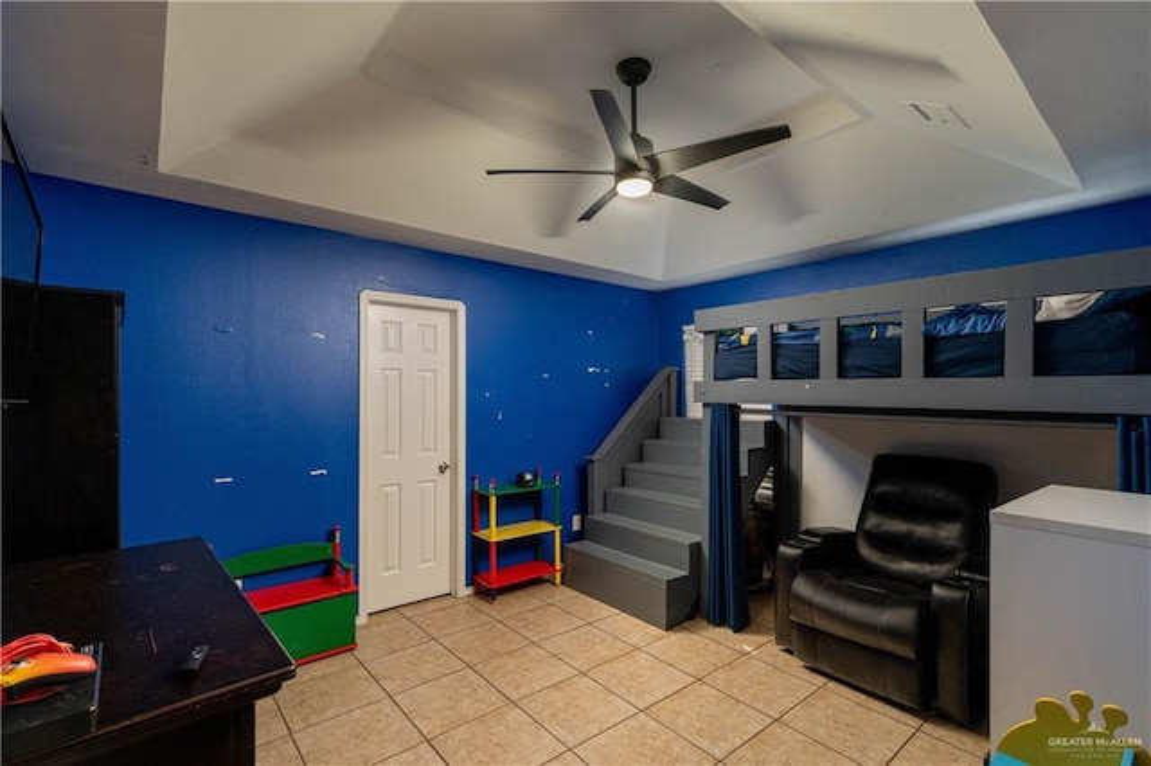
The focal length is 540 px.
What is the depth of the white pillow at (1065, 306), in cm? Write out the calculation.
Edges: (1037, 301), (1103, 294)
Physical size: about 27.6 cm
Size in the image = sqrt((1103 - 1037)^2 + (301 - 294)^2) = 66 px
Depth = focal length * physical size / size in the image = 540 * 27.6 / 66 = 225.8 cm
